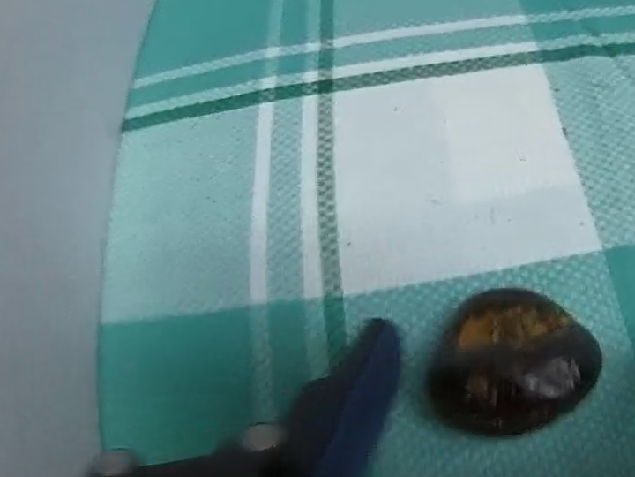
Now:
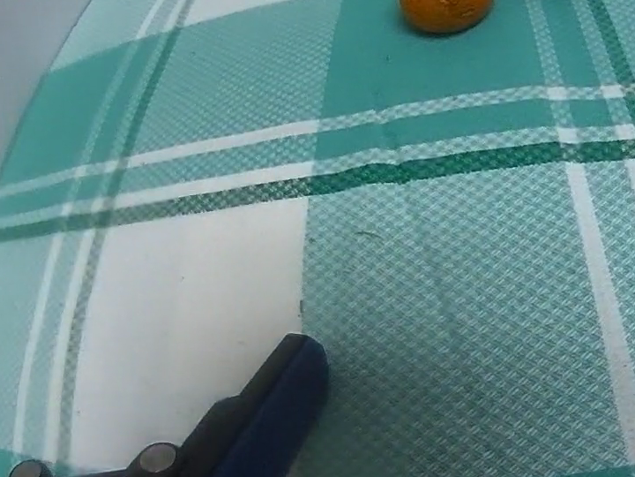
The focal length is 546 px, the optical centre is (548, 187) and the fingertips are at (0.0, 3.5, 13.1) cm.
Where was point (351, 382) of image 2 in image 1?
[620, 172]
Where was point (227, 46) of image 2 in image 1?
out of view
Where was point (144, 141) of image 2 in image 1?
[345, 27]
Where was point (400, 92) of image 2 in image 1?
[581, 0]
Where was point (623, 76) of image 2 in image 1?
out of view
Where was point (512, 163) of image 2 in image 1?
out of view
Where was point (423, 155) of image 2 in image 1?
[618, 40]
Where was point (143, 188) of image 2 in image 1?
[365, 61]
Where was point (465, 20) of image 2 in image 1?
out of view
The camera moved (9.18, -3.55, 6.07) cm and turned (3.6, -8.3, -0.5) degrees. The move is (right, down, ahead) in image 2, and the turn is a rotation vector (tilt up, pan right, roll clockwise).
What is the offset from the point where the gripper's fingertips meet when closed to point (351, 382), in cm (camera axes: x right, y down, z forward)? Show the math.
In image 1: (620, 172)
Lens distortion: large, but it has little effect on this depth
With the camera's turn undone = (620, 172) rotated by (-3.6, 8.3, 0.5) degrees = (703, 207)
Disparity in x = 703 - 351 = 352 px
Pixels from centre = 703 - 548 = 155 px
Depth = (focal length × move right - pixels from centre × move ahead) / disparity = (546 × 9.18 - 155 × 6.07) / 352 = (5012.28 - 940.85) / 352 = 4071.43 / 352 = 11.6 cm
Right of the camera ≈ -4.6 cm
Down from the camera ≈ 4.5 cm
Offset = (right, down, depth) - fingertips = (-4.6, 4.5, 11.6) - (0.0, 3.5, 13.1) = (-4.6, 1.0, -1.5) cm
Between the fingers? maybe
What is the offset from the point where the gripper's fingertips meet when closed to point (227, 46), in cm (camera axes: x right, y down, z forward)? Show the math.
In image 1: out of view, so can't triangulate
Estimated depth ≈ 18.0 cm
Right of the camera ≈ -12.5 cm
Down from the camera ≈ -5.5 cm
Offset = (right, down, depth) - fingertips = (-12.5, -5.5, 18.0) - (0.0, 3.5, 13.1) = (-12.5, -9.0, 4.9) cm
Between the fingers? no
